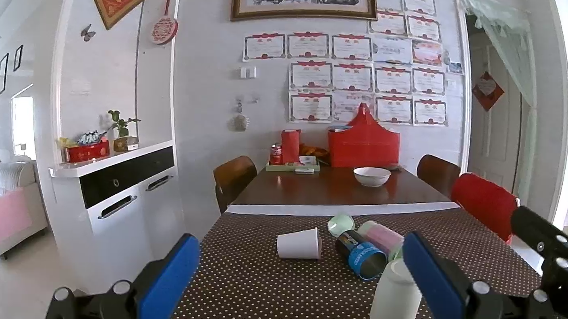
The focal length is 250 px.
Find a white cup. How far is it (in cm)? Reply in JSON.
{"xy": [301, 244], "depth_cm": 51.2}
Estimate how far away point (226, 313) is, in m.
0.36
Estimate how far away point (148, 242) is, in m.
1.27
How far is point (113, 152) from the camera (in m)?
1.11
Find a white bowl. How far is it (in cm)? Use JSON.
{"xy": [374, 177], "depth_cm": 102.4}
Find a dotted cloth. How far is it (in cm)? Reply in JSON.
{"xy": [253, 311], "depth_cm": 36.8}
